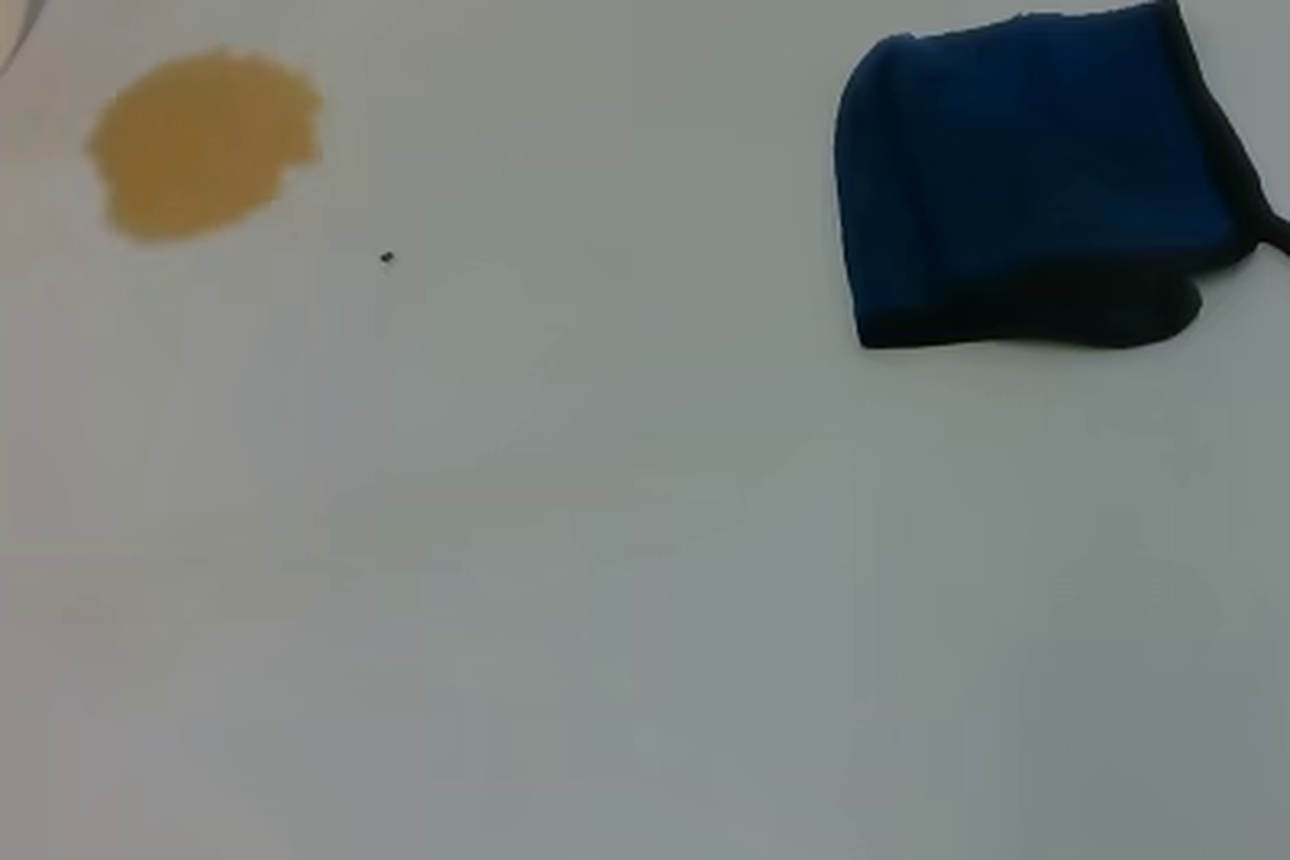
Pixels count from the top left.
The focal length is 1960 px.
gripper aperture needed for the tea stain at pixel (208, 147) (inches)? approx. 2.7 in
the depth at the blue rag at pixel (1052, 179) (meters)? approx. 0.596 m
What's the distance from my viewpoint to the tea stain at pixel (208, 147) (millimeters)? approx. 622 mm
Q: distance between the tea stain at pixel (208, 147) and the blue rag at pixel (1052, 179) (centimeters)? approx. 26.4 cm
